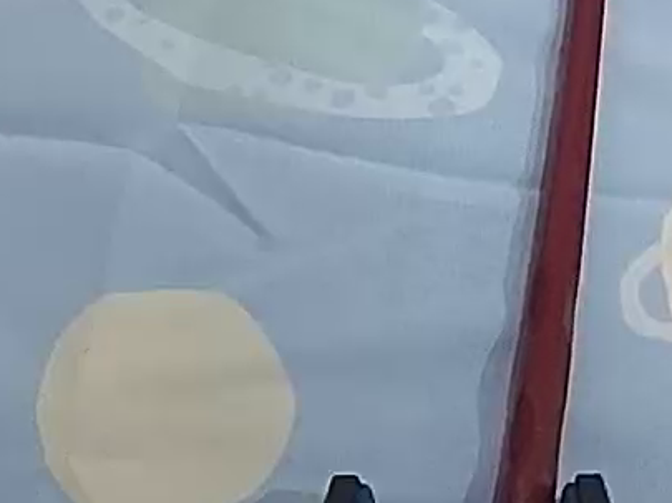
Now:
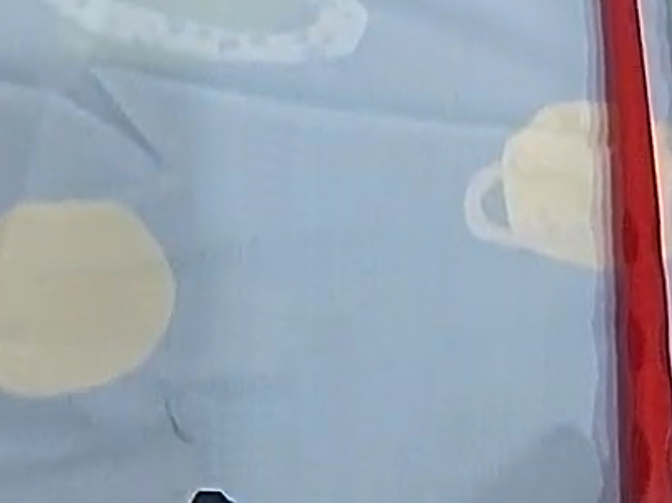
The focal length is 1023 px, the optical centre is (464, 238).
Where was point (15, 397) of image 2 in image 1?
out of view
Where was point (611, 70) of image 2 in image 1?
out of view
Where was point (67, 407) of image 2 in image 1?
out of view
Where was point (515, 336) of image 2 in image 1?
out of view
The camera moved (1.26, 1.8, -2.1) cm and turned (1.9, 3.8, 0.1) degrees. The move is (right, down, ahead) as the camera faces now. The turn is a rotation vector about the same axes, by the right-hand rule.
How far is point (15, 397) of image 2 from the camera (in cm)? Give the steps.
In image 1: out of view, so can't triangulate
Depth ≈ 14.0 cm
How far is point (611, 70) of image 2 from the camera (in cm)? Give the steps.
In image 1: out of view, so can't triangulate
Depth ≈ 18.2 cm
